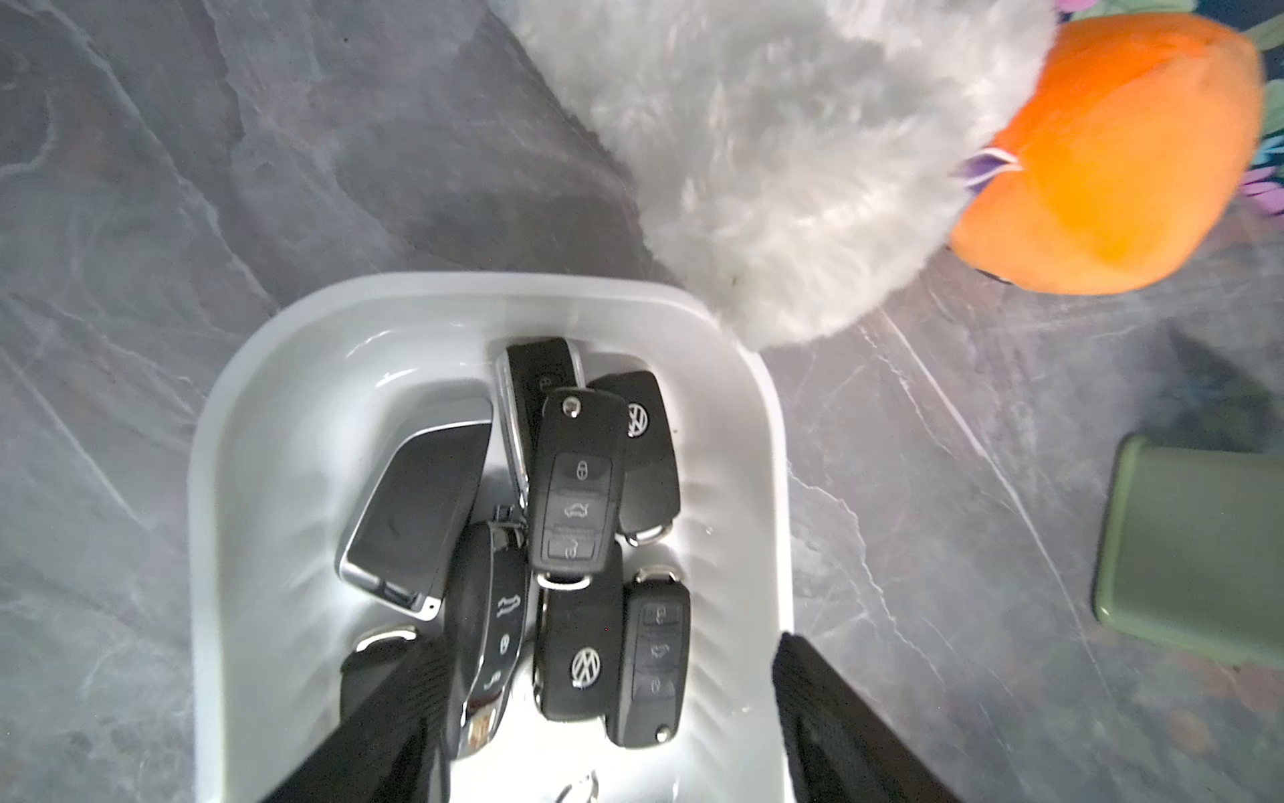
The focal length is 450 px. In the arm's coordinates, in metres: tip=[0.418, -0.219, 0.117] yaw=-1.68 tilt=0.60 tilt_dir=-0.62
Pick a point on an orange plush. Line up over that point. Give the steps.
Orange plush: at (1130, 140)
Going straight down, the gripper lands at: (560, 563)
Offset right in the image ≈ 0.211 m
Offset up in the image ≈ 0.149 m
Image right, in the arm's axes = (cos(yaw), sin(yaw)) = (cos(-1.68), sin(-1.68)) = (-0.109, -0.994)
Image up, in the arm's axes = (-sin(yaw), cos(yaw)) = (0.994, -0.109)
Move = offset right × image right + offset up × image up = 0.211 × (-0.109, -0.994) + 0.149 × (0.994, -0.109) = (0.125, -0.226) m
Goal = tip + move = (0.418, -0.219) + (0.125, -0.226) = (0.543, -0.445) m
Length of the move = √(0.125² + (-0.226)²) = 0.258 m
Already lined up (within 0.02 m)? 0.258 ≥ 0.02, so no
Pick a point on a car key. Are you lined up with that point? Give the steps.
Car key: at (644, 717)
Going straight down, the gripper lands at: (560, 563)
Offset right in the image ≈ 0.040 m
Offset up in the image ≈ -0.068 m
Image right, in the arm's axes = (cos(yaw), sin(yaw)) = (cos(-1.68), sin(-1.68)) = (-0.109, -0.994)
Image up, in the arm's axes = (-sin(yaw), cos(yaw)) = (0.994, -0.109)
Move = offset right × image right + offset up × image up = 0.040 × (-0.109, -0.994) + (-0.068) × (0.994, -0.109) = (-0.072, -0.032) m
Goal = tip + move = (0.418, -0.219) + (-0.072, -0.032) = (0.346, -0.251) m
Length of the move = √((-0.072)² + (-0.032)²) = 0.079 m
Lined up (within 0.02 m)? 0.079 ≥ 0.02, so no
